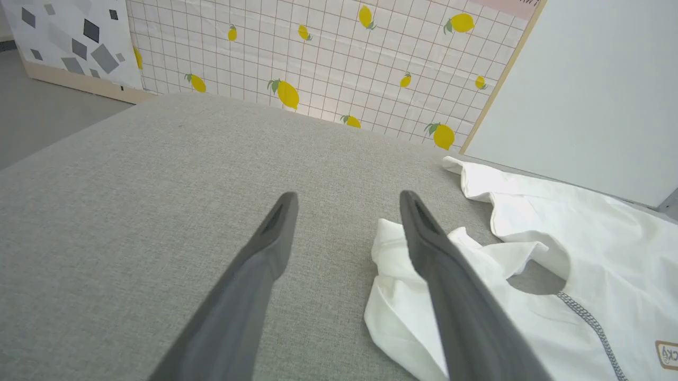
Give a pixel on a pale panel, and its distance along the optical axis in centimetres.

<599, 80>, 89cm

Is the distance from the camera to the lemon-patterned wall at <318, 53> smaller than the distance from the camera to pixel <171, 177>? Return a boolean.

False

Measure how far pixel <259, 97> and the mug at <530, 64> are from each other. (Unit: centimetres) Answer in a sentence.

This image doesn't seem to have a mug in it.

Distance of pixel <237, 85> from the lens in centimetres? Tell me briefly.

93cm or so.

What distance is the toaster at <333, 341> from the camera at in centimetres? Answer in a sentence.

I can't tell, because I don't see any toaster.

